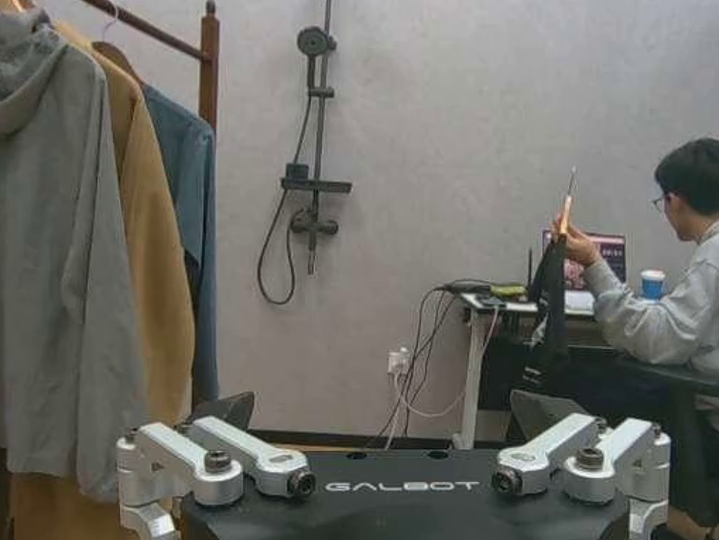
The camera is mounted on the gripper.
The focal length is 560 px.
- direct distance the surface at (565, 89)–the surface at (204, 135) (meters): 1.7
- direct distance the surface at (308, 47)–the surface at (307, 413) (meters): 1.5
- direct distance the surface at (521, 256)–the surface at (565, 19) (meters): 1.0
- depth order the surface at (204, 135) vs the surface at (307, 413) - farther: surface at (307, 413)
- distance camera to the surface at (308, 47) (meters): 2.1
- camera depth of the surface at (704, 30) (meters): 2.3
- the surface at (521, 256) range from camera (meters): 2.4
